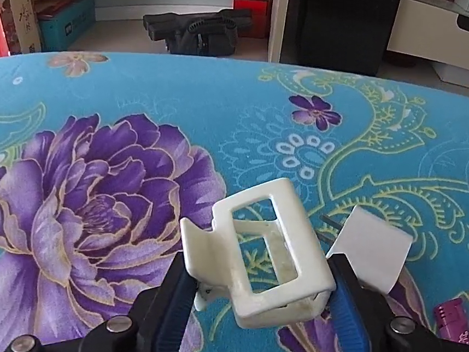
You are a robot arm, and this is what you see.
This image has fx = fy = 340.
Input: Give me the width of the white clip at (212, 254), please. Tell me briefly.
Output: Just about 4.3 cm.
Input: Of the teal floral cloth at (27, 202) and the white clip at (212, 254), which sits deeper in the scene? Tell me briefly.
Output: Farther: the teal floral cloth
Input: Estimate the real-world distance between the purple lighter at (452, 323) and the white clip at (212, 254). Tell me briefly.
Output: Roughly 15.0 cm.
